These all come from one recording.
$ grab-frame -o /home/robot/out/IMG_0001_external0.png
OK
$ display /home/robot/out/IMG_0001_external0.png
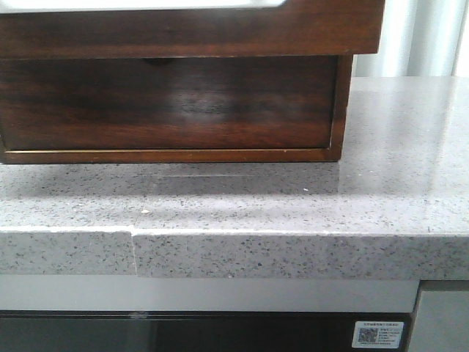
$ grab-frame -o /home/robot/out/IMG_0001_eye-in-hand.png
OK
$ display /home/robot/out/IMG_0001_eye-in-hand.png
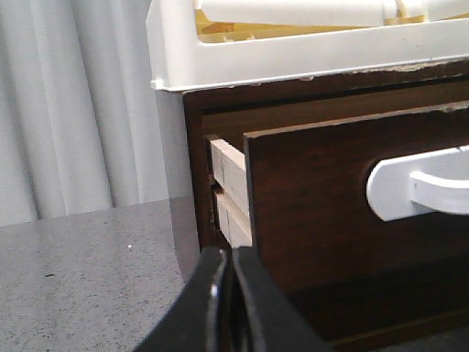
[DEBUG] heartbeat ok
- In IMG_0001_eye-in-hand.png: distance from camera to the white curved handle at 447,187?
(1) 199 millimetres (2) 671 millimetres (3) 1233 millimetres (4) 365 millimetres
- 1
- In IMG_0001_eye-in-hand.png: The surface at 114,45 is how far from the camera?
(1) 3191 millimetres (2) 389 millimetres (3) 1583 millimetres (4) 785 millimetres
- 4
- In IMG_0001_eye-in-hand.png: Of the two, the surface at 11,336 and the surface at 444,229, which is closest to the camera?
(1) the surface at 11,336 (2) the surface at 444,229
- 2
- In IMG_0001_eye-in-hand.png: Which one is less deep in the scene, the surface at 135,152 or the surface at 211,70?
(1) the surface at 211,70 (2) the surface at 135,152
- 1
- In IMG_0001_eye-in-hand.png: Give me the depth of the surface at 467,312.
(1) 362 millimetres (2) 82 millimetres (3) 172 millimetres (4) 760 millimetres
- 1
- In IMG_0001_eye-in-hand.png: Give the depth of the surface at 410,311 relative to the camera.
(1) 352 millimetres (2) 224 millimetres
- 1
